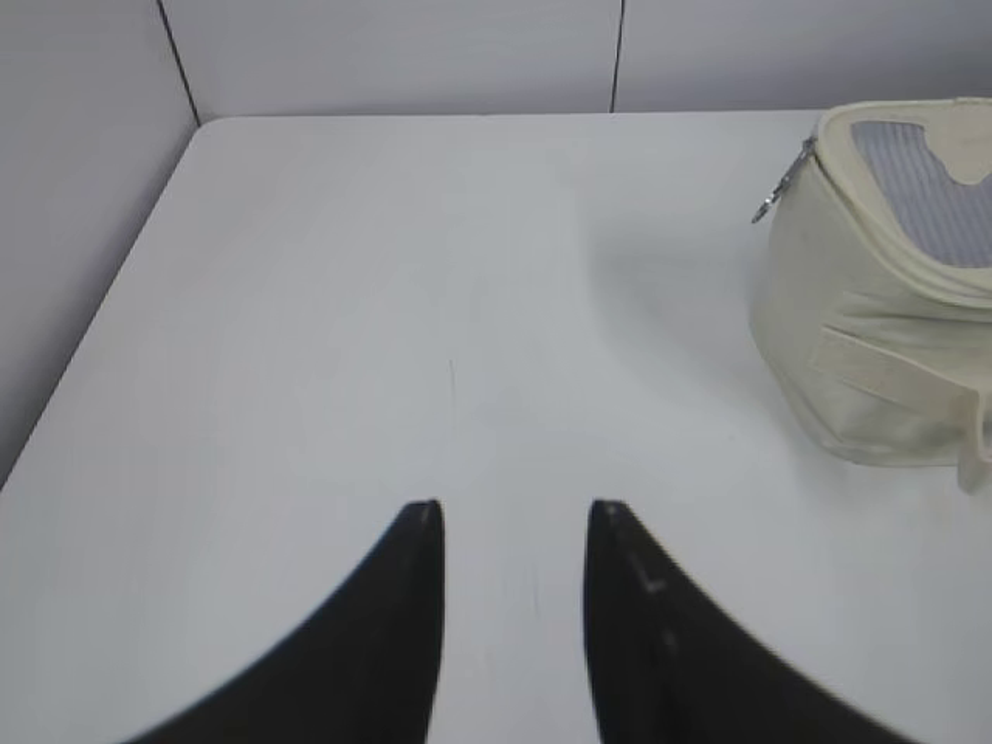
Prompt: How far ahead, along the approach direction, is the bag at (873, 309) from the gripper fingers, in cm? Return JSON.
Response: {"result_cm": 25.2}

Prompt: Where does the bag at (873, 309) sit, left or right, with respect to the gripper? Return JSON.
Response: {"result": "right"}

